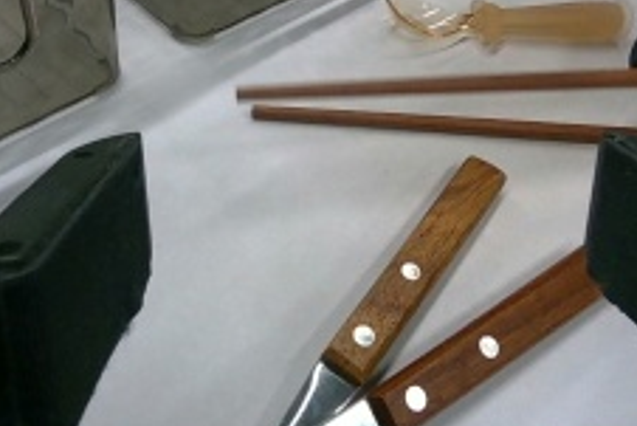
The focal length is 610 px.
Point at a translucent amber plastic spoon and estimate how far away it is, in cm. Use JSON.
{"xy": [587, 21], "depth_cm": 29.4}
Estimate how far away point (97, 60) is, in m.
0.217
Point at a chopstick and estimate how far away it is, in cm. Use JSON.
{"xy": [486, 83], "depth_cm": 26.5}
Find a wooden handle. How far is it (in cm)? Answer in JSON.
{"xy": [359, 342], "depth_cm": 16.3}
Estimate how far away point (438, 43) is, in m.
0.284
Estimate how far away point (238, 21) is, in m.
0.267
